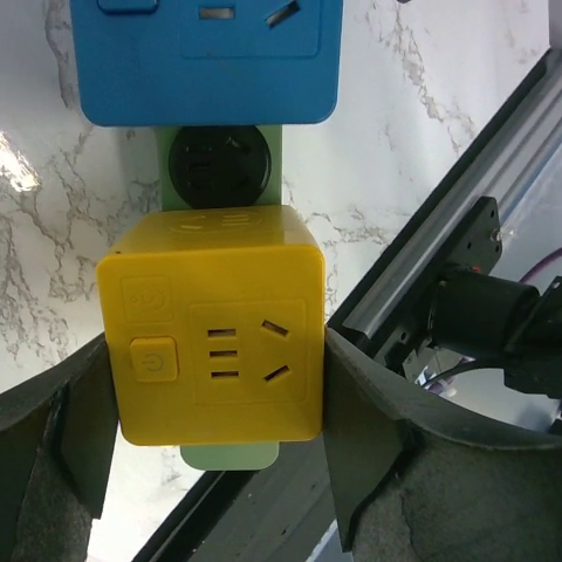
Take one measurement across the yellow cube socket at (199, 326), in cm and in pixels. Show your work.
Real size ≈ 5.7 cm
Opposite edges: (105, 331), (323, 321)
Size in pixels = √((323 - 105)² + (331 - 321)²) = 218 px
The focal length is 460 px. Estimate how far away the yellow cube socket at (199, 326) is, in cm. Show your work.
Depth = focal length × real size / size in pixels = 460 × 5.7 / 218 = 12.0 cm
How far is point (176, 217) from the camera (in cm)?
15.8
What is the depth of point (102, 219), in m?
0.183
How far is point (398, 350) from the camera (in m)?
0.335
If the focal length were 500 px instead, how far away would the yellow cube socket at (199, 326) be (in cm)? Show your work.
Depth = focal length × real size / size in pixels = 500 × 5.7 / 218 = 13.1 cm
